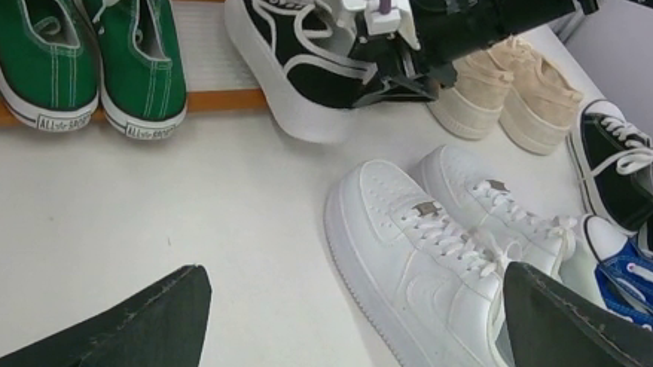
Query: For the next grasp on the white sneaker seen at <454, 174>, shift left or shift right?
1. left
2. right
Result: 2. right
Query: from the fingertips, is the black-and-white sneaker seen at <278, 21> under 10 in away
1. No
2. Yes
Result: 1. No
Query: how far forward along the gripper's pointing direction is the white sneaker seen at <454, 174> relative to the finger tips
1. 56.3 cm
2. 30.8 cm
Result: 2. 30.8 cm
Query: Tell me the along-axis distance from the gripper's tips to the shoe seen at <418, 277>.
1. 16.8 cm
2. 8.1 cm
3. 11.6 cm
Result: 1. 16.8 cm
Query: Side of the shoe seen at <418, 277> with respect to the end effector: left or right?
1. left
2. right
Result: 2. right
